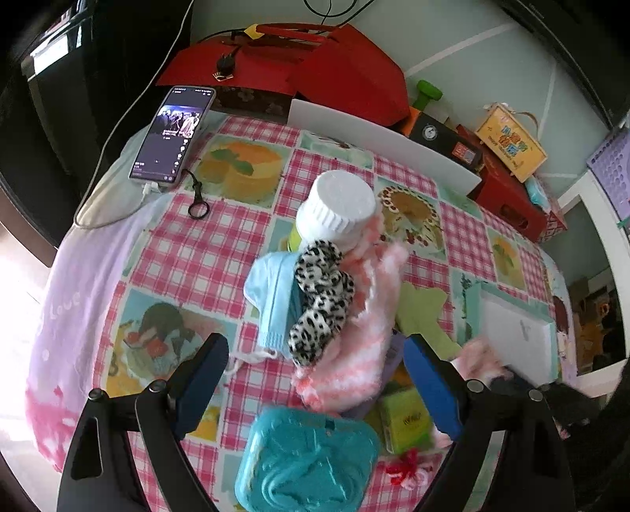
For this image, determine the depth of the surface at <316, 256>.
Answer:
16.8 centimetres.
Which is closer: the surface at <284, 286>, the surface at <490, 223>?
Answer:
The surface at <284, 286>.
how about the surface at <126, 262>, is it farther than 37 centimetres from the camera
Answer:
No.
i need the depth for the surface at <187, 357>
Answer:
18.2 centimetres.
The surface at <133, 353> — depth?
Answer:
16.3 centimetres.
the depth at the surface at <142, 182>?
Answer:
23.3 centimetres.
